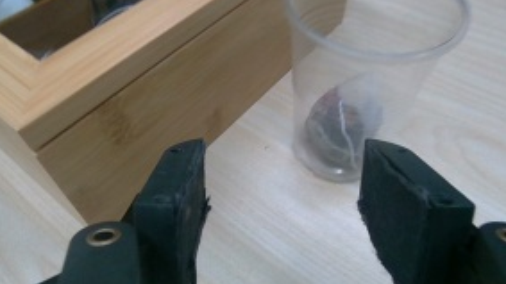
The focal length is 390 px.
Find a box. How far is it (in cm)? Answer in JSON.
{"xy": [149, 81], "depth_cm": 15.7}
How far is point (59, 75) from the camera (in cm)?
13.5
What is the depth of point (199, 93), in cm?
19.1
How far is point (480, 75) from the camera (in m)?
0.259
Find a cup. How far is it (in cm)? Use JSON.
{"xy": [378, 13], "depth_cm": 18.4}
